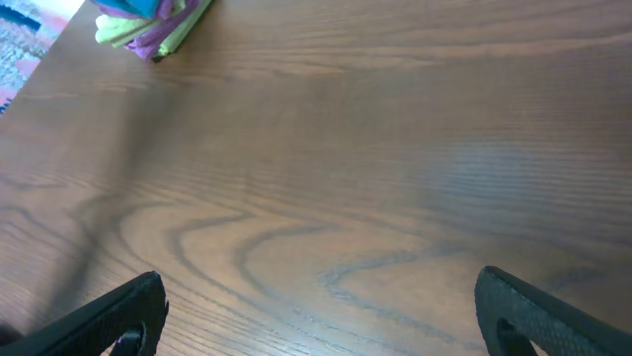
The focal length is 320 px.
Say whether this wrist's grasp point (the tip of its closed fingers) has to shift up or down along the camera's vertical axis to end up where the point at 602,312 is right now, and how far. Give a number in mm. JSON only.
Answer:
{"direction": "down", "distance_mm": 47}

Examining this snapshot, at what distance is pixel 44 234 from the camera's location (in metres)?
0.46

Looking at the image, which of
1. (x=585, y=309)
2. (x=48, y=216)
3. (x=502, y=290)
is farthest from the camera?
(x=48, y=216)

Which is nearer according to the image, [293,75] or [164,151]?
[293,75]

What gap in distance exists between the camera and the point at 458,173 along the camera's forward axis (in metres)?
0.26

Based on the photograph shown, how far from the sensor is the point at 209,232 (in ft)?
1.11

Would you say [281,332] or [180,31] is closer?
[281,332]

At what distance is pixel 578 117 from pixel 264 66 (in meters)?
0.34

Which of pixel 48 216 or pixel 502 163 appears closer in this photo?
pixel 502 163

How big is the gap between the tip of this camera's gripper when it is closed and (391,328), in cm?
16.5

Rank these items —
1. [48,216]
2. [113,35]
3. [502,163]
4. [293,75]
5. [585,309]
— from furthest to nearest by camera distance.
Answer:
[113,35] → [48,216] → [293,75] → [502,163] → [585,309]

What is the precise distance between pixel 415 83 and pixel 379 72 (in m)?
0.04

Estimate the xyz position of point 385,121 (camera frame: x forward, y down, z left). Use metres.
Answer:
(0.311, -0.054, -0.070)

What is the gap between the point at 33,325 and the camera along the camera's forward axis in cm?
38.3

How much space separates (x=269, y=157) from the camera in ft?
1.15

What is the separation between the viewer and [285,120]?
0.36 m

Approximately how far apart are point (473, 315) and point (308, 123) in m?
0.23

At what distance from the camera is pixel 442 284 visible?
0.755 feet

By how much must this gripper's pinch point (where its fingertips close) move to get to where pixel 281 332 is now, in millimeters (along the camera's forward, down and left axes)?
(167, 93, 25)

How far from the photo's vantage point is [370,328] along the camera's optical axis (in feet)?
0.78

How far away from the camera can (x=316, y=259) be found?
0.28m

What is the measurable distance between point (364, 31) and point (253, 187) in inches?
8.81

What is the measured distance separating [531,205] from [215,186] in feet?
0.98

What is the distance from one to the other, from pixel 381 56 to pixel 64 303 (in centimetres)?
46.7

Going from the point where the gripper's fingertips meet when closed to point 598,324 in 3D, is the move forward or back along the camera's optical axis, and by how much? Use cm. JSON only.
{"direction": "back", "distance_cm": 3.4}

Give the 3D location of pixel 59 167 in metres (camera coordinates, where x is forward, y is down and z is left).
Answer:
(0.523, -0.015, 0.418)

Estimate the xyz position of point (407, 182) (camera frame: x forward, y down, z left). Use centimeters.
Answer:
(27.5, 0.5, -8.1)
